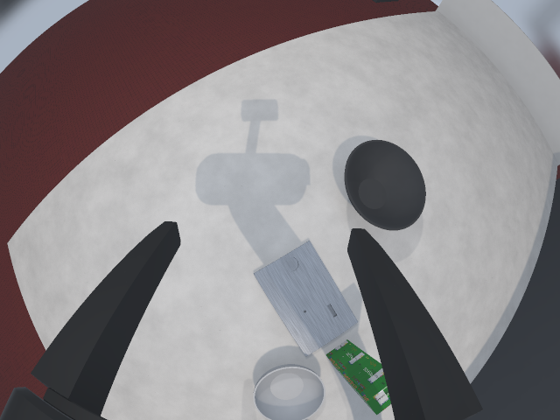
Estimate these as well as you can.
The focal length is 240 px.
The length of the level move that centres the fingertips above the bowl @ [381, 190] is 21 cm.
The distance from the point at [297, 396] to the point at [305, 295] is 17 cm.
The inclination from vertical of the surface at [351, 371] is 0 degrees.
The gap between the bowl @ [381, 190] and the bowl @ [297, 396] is 22 cm.
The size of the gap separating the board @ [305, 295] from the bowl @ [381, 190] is 8 cm.
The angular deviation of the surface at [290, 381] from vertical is 90 degrees.
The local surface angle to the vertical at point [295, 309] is 90 degrees.
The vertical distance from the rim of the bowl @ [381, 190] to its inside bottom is 5 cm.
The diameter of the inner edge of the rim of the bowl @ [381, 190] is 14 cm.
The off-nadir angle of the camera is 15 degrees.
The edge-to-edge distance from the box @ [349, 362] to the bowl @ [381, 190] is 17 cm.
